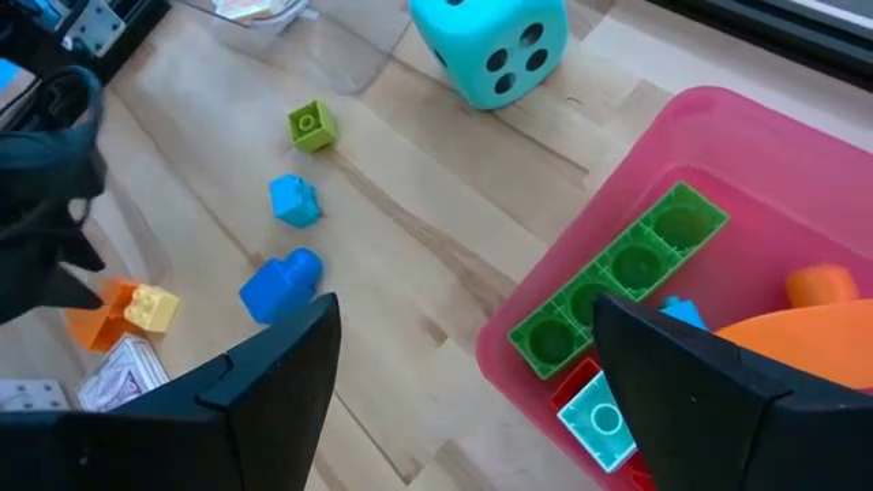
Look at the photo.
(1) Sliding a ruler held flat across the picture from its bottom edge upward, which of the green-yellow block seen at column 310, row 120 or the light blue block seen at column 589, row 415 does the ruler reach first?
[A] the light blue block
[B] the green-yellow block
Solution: A
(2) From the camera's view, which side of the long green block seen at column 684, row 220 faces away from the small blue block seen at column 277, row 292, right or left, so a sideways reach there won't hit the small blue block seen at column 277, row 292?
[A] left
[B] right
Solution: B
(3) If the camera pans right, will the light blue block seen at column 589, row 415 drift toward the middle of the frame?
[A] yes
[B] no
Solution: A
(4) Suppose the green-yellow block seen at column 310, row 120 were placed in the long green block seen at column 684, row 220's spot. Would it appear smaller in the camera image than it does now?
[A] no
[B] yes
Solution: A
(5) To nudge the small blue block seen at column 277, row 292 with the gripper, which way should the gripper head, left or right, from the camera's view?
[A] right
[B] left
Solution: B
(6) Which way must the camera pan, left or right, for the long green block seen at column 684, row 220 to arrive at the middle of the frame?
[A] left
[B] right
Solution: B
